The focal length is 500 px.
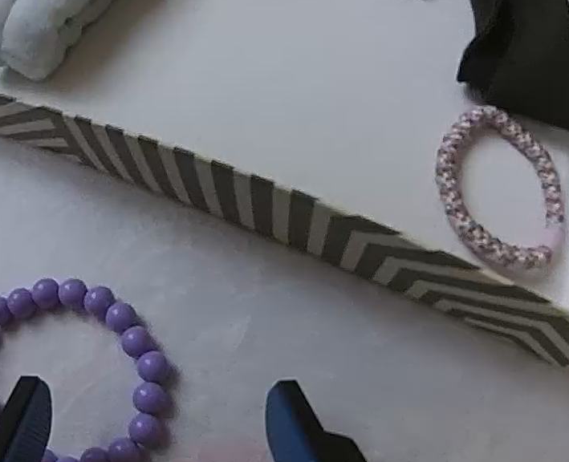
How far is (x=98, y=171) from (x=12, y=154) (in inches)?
1.55

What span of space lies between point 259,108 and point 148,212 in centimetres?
5.7

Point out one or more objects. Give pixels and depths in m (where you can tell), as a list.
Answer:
- striped tray (255, 203): 0.134 m
- pink braided bracelet (497, 187)

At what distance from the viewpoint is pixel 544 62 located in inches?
6.48

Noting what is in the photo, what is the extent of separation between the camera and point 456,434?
0.439 ft

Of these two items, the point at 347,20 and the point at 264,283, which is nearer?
the point at 264,283

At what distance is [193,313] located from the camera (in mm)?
146

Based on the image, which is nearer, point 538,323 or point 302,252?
point 538,323

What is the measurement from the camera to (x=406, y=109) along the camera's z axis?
18.2 cm

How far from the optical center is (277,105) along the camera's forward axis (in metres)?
0.180

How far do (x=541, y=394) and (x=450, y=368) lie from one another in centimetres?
3.6

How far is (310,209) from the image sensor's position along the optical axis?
12.5 cm

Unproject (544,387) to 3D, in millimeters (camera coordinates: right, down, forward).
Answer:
(89, 48, 141)

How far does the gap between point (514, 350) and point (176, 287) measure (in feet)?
0.367

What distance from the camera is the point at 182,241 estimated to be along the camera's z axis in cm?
15.6

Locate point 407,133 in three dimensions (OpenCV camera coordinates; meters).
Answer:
(0.047, -0.036, 0.177)

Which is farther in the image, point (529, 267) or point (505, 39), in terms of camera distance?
point (505, 39)

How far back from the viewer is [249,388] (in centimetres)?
13.7
